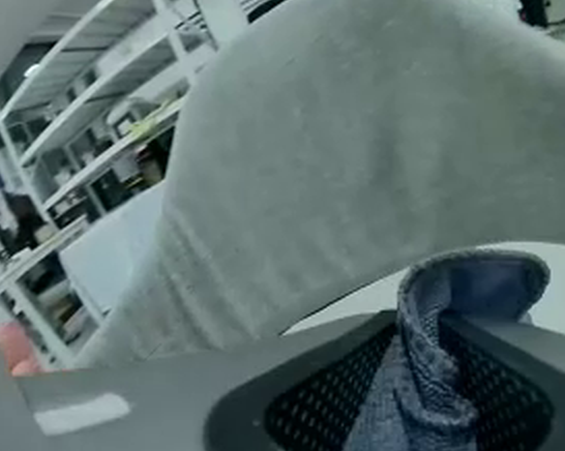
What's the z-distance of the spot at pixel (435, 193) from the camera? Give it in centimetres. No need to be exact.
23 cm
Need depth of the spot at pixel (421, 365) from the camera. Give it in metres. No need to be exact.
0.09 m
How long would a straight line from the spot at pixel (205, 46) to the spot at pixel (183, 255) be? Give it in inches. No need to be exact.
97 in
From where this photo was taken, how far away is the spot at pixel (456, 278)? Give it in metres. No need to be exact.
0.09 m
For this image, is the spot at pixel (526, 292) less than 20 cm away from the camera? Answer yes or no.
yes
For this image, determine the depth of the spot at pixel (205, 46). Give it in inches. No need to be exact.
91 in
